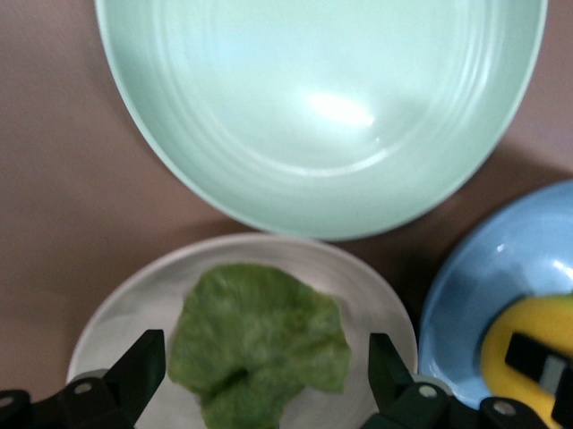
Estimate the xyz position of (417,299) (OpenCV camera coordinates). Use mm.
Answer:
(84, 54, 227)

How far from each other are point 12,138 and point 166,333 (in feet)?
0.40

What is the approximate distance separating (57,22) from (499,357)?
0.29 m

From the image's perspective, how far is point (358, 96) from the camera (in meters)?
0.18

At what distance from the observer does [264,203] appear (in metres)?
0.17

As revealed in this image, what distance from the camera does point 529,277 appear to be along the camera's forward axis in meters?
0.23

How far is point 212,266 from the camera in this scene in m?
0.19

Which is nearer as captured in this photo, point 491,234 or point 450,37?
point 450,37

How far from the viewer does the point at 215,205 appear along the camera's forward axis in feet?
0.51

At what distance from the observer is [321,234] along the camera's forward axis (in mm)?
173

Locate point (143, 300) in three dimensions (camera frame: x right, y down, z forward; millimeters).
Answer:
(-78, 44, 185)

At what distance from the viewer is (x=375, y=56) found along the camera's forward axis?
174 mm

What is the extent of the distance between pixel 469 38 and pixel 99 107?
0.19m

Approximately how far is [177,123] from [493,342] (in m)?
0.22

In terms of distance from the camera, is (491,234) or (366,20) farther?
(491,234)

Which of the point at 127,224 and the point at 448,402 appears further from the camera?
the point at 127,224

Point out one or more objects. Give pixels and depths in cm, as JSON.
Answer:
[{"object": "dark green lettuce", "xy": [260, 348], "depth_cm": 18.3}, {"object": "beige plate", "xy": [143, 295], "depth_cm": 18.4}]

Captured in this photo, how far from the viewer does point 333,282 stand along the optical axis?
203mm
